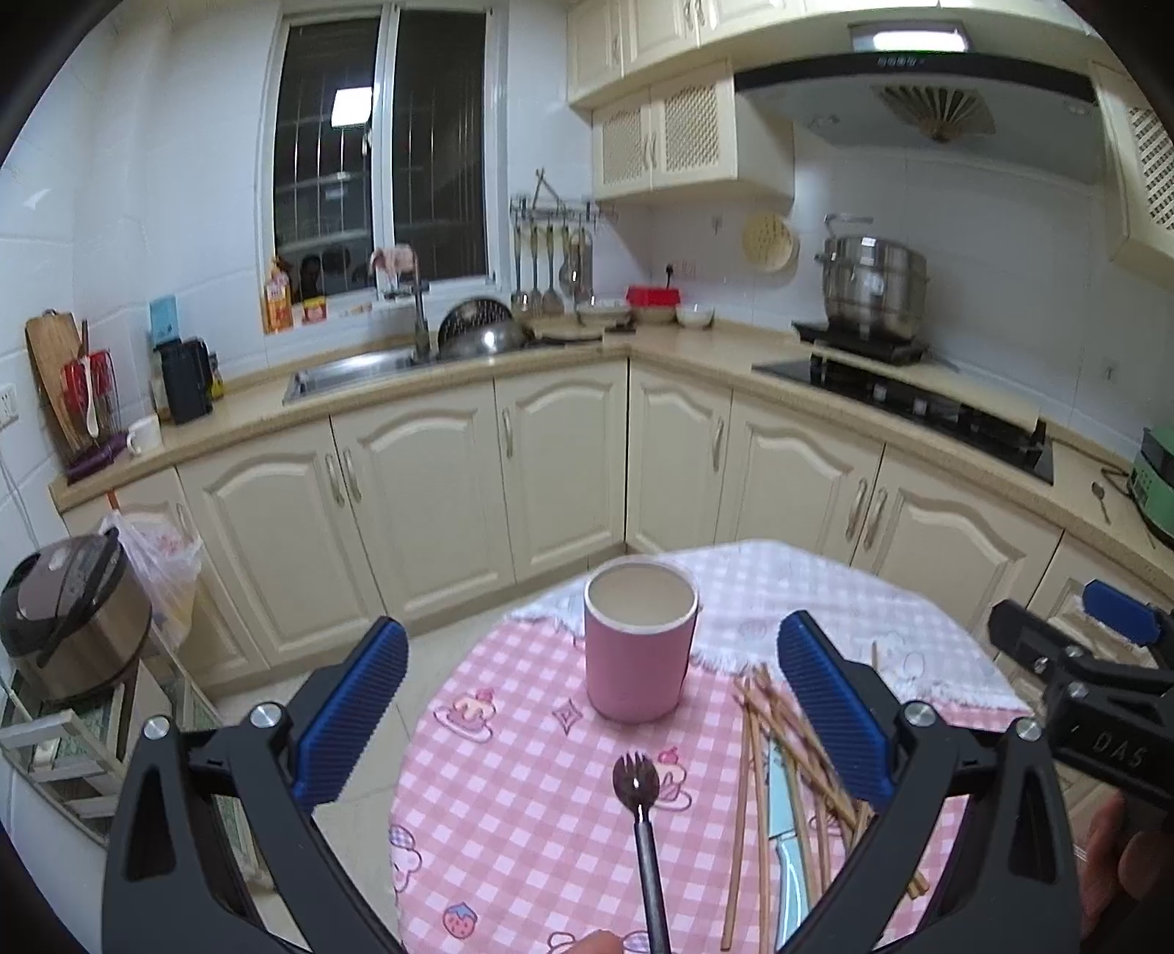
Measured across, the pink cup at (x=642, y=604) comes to seven centimetres.
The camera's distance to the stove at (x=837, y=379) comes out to ninety-six centimetres.
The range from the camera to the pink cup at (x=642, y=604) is thirty-four centimetres.
